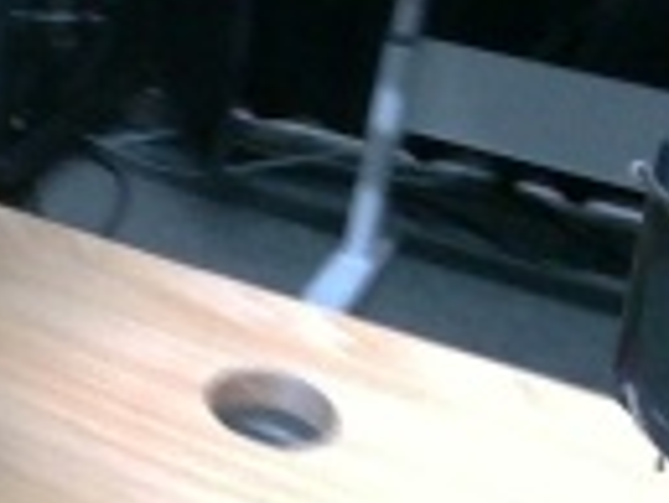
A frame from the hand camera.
Based on this photo, what's the distance between pixel (x=541, y=329) and pixel (x=490, y=95) (m)? A rough figure will do. Reply in plain English. The Euclidean distance from pixel (x=541, y=329) to pixel (x=490, y=95) measures 0.4 m.
How much distance lies between pixel (x=536, y=267) and pixel (x=23, y=427), point to point (m)? A rough figure will do. Reply in plain English. From pixel (x=536, y=267) to pixel (x=23, y=427) it is 1.7 m.
What's the distance from my viewpoint to pixel (x=132, y=116) (m)? A rough figure will do. Reply in plain English. As far as I can tell, pixel (x=132, y=116) is 2.2 m from the camera.
camera to pixel (x=536, y=267) distance pls
(Unit: m) A rough figure will do. Reply in plain English. The range from the camera to pixel (x=536, y=267) is 2.0 m.
